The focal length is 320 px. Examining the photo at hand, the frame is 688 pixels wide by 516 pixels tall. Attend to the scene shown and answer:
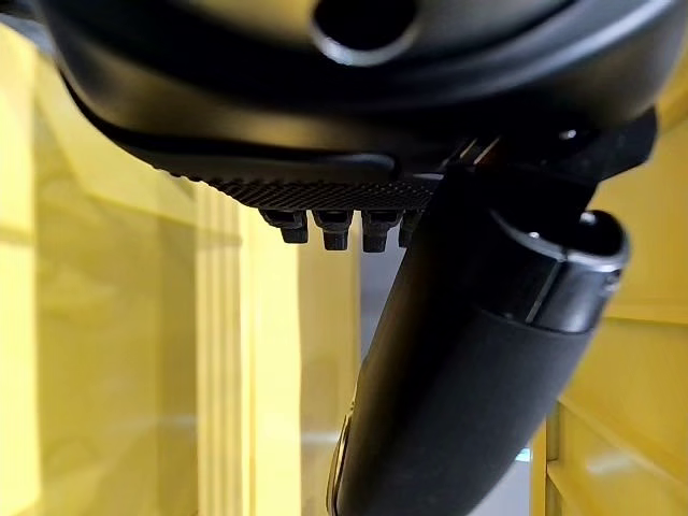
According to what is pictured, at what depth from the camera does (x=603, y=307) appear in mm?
55

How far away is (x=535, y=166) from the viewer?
0.057 meters

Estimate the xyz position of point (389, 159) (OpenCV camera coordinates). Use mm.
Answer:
(5, -21, 60)

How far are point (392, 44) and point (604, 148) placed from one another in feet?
0.129

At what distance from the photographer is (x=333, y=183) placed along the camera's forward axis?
0.248 ft

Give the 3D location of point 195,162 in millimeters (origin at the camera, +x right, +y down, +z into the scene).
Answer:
(-33, -21, 64)

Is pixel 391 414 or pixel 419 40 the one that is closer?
pixel 419 40

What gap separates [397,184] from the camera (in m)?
0.077

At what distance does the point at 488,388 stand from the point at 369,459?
0.038 meters

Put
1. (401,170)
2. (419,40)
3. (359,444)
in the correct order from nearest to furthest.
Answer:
(419,40)
(401,170)
(359,444)

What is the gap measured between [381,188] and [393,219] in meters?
0.053

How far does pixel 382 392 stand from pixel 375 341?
0.47 inches

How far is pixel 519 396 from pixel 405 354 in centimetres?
2.3

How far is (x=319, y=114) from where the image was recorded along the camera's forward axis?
5.1 cm

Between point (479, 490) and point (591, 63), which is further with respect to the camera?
point (479, 490)

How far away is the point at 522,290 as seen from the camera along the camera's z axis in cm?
5.3

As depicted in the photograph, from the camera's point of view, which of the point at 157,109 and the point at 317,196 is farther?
the point at 317,196

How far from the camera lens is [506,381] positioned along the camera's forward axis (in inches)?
2.41

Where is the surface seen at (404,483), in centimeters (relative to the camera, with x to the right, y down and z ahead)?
(1.1, 5.2, 8.0)

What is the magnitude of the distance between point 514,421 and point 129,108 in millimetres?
90

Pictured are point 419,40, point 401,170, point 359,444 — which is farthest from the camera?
point 359,444

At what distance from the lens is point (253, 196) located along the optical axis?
8.7cm

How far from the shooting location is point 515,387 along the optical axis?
0.202 feet
